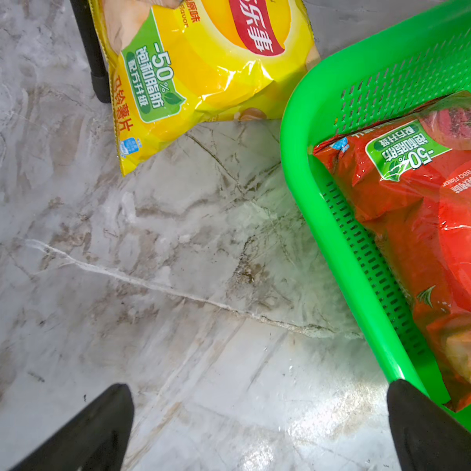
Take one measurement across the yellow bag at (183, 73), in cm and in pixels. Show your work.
Physical size ≈ 16.6 cm
Edges: (110, 87), (315, 48)
Apparent size = sqrt((315 - 110)^2 + (87 - 48)^2) = 209 px
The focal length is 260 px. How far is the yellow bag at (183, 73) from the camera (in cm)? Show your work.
Distance = focal length * physical size / apparent size = 260 * 16.6 / 209 = 20.7 cm
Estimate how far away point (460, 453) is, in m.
0.061
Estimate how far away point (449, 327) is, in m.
0.176
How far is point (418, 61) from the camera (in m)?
0.193
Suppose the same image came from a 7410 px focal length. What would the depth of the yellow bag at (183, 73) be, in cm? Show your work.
Distance = focal length * physical size / apparent size = 7410 * 16.6 / 209 = 588.5 cm
